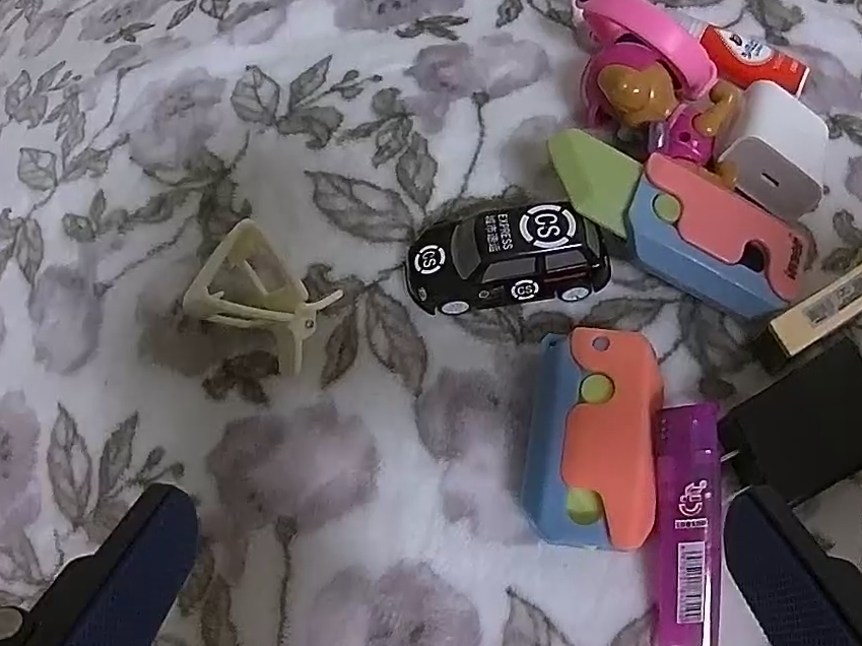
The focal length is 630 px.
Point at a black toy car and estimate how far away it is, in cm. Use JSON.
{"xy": [524, 254], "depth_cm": 20.8}
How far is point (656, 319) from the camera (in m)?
0.221
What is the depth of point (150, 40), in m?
0.331
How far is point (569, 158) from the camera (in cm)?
21.2
